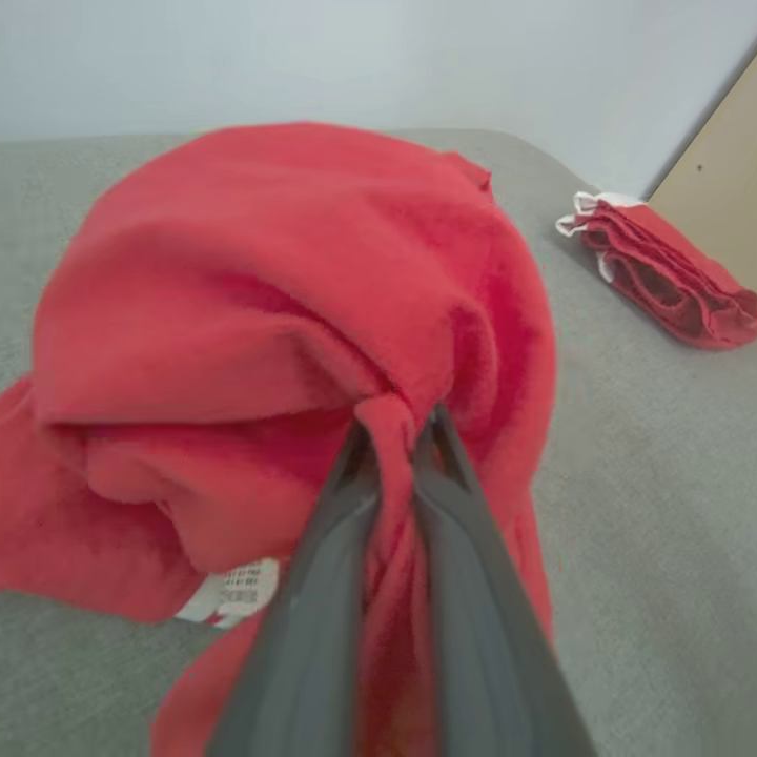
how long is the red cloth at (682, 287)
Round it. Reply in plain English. 0.14 m end to end.
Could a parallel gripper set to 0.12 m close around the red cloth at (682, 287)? Yes
